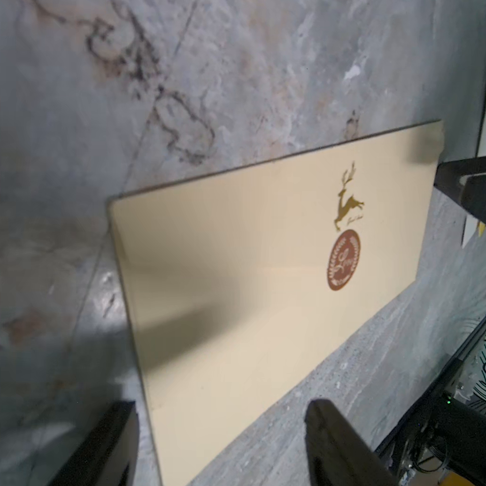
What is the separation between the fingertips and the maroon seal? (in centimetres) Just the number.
10.5
